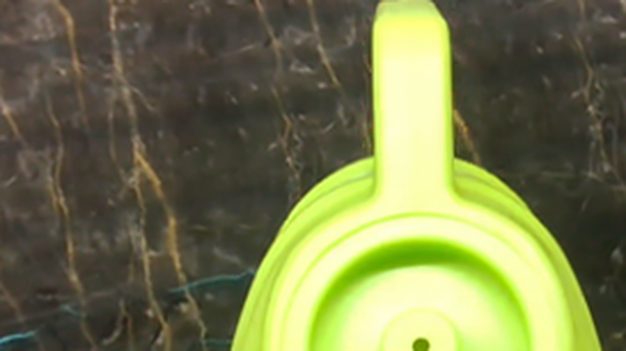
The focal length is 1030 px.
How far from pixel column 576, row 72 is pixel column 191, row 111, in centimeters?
Best guess: 18.4 cm.
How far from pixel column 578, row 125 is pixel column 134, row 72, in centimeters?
Best guess: 21.1 cm.
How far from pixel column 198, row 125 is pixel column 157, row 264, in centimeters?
Best guess: 6.8 cm.
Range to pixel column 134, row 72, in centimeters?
The camera is 50.1 cm from pixel column 134, row 72.
